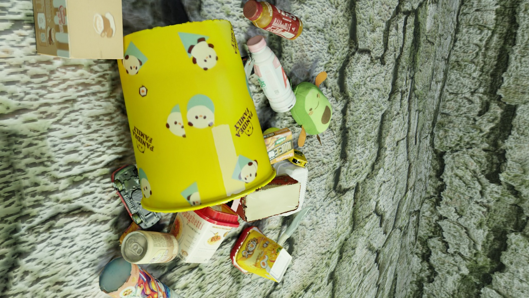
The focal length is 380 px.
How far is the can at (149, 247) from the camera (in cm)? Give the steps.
Edges: (120, 247), (178, 247)
Actual size ≈ 10.9 cm
Size in pixels = 178 - 120 = 58 px
Depth = focal length · actual size / size in pixels = 380 · 10.9 / 58 = 71.4 cm
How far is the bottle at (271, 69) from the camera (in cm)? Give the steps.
Edges: (253, 37), (288, 111)
Actual size ≈ 19.5 cm
Size in pixels = √((288 - 253)² + (111 - 37)²) = 82 px
Depth = focal length · actual size / size in pixels = 380 · 19.5 / 82 = 90.4 cm
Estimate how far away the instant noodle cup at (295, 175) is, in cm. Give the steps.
Edges: (286, 160), (293, 213)
Actual size ≈ 15.6 cm
Size in pixels = √((293 - 286)² + (213 - 160)²) = 53 px
Depth = focal length · actual size / size in pixels = 380 · 15.6 / 53 = 111.8 cm
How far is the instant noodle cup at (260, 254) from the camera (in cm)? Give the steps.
Edges: (236, 241), (285, 272)
Actual size ≈ 15.2 cm
Size in pixels = √((285 - 236)² + (272 - 241)²) = 58 px
Depth = focal length · actual size / size in pixels = 380 · 15.2 / 58 = 99.6 cm
